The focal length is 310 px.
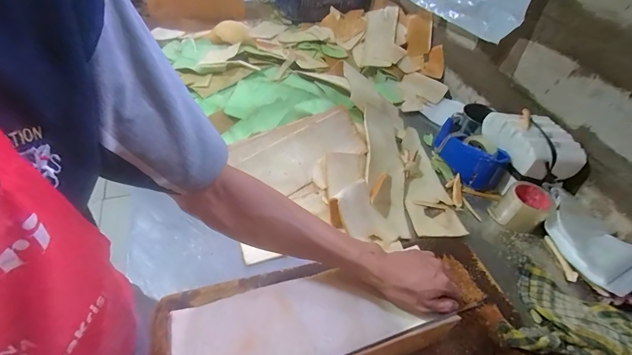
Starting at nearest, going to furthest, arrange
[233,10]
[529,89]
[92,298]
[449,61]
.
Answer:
[92,298] → [529,89] → [449,61] → [233,10]

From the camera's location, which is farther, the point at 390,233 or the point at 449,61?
the point at 449,61

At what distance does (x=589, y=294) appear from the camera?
625 millimetres

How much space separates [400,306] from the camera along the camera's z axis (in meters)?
0.42

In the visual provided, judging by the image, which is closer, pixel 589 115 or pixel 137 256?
pixel 137 256

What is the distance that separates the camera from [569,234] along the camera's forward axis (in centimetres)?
69.0

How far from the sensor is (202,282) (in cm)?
54.1

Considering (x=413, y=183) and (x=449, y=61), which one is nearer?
(x=413, y=183)

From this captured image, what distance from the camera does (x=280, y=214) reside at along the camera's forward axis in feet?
1.33

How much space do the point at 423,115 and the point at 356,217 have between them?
55.4 cm

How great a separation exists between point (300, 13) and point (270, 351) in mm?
1515

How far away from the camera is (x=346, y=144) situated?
71.7cm

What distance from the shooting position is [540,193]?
0.72 m

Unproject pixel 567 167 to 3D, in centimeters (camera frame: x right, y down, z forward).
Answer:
(58.8, -2.4, 72.7)

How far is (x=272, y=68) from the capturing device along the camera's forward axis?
102.5 centimetres

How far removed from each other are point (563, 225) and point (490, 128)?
0.28 meters

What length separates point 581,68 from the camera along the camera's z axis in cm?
71.8

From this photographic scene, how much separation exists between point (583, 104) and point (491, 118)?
0.632ft

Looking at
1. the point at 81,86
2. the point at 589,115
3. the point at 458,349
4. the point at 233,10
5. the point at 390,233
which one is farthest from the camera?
the point at 233,10

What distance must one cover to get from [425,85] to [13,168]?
1142 millimetres

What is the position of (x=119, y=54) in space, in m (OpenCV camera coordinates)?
(-0.141, -0.088, 0.223)

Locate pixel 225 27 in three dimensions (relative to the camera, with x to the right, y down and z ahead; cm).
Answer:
(-32.6, -54.1, 111.8)

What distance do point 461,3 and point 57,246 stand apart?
1169mm
